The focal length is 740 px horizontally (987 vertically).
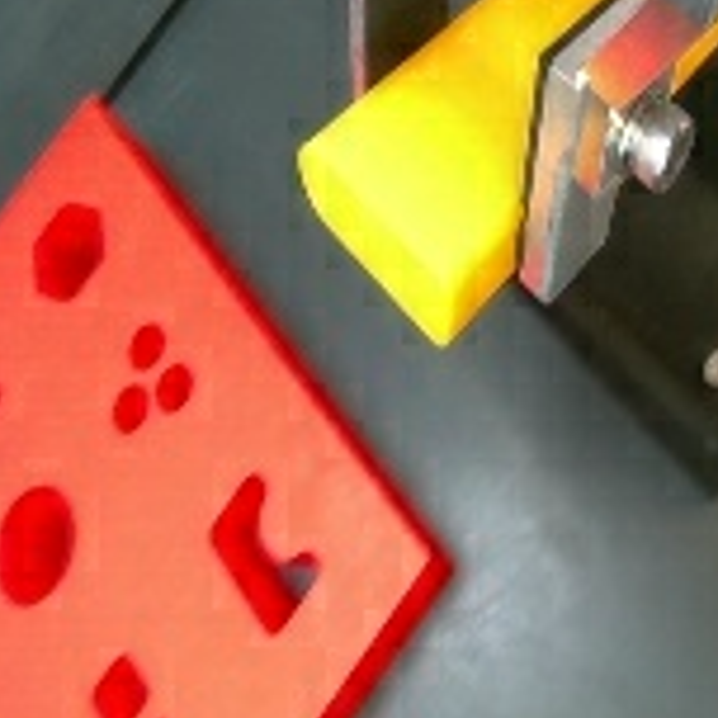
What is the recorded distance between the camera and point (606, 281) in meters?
0.303

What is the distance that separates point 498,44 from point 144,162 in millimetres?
233

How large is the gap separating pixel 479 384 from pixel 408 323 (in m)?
0.039

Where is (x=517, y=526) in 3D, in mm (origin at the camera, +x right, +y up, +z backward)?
(65, -52, -303)

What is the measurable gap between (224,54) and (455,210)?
0.293 metres

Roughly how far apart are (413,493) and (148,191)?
152 mm

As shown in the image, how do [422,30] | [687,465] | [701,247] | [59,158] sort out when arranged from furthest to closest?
1. [59,158]
2. [701,247]
3. [687,465]
4. [422,30]

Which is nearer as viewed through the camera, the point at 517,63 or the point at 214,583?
the point at 517,63

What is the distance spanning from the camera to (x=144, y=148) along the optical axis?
1.264 feet

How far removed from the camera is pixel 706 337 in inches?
11.24

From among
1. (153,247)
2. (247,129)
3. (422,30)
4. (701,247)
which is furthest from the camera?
(247,129)

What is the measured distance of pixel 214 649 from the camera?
0.283 meters

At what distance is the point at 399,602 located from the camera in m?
0.266

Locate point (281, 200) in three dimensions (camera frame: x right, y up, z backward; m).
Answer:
(-0.038, 0.059, -0.368)

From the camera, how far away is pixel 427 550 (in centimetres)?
26.5

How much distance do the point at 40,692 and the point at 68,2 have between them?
254mm

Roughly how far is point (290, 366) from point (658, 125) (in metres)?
0.203

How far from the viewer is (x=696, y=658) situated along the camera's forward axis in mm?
273

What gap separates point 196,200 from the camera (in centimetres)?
38.5

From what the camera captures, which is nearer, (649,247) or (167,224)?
(649,247)

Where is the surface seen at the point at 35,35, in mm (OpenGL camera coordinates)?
(-167, 126, -391)

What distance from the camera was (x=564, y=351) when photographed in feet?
1.018

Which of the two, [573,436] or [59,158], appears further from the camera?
[59,158]
